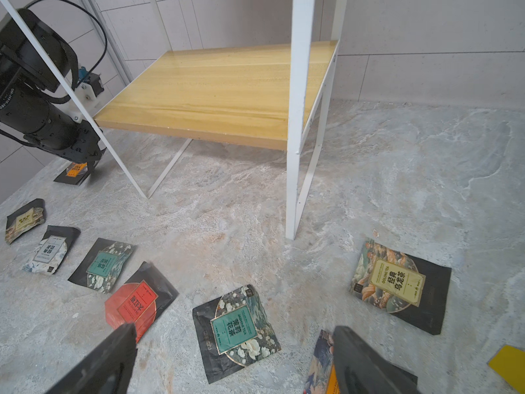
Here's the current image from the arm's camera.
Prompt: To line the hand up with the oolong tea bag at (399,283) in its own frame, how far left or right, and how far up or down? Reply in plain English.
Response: The in-plane displacement from the gripper axis to the oolong tea bag at (399,283) amounts to 7.6 in right and 4.0 in down.

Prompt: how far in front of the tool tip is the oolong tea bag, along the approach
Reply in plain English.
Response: Along the tool axis, the oolong tea bag sits beyond the tool tip by 5.3 in.

